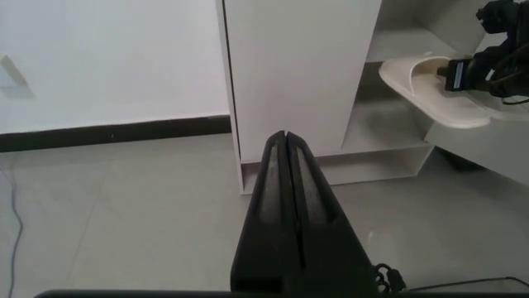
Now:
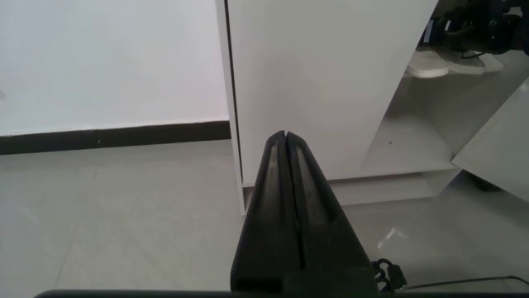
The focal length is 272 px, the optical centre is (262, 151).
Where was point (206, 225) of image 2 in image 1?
[210, 204]
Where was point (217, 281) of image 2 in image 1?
[222, 250]
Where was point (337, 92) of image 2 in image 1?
[315, 73]
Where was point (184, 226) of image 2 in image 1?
[191, 205]
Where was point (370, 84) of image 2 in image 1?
[341, 66]
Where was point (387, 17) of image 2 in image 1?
[347, 11]
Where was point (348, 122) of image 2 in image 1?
[327, 101]
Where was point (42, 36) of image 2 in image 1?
[70, 41]
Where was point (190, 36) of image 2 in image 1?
[194, 39]
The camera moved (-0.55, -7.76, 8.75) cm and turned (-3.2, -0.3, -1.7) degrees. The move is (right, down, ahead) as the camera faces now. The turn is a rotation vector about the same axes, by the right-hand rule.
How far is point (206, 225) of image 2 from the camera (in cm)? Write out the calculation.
Match in image 1: (210, 204)
Lens distortion: small
Without the rotation = (210, 204) rotated by (3.2, 0.3, 1.7) degrees = (211, 187)
Disparity in y = 187 - 225 = -38 px
Pixels from centre = 187 - 151 = 36 px
Depth = (focal length * move down - pixels from centre * move ahead) / disparity = (272 * (-7.76) - 36 * 8.75) / (-38) = (-2110.72 - 315) / (-38) = -2425.72 / (-38) = 63.8 cm
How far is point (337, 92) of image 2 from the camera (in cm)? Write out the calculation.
Match in image 1: (315, 73)
Lens distortion: small
Without the rotation = (315, 73) rotated by (3.2, 0.3, 1.7) degrees = (320, 58)
Disparity in y = 58 - 92 = -34 px
Pixels from centre = 58 - 151 = -93 px
Depth = (focal length * move down - pixels from centre * move ahead) / disparity = (272 * (-7.76) - (-93) * 8.75) / (-34) = (-2110.72 - (-813.75)) / (-34) = -1296.97 / (-34) = 38.1 cm
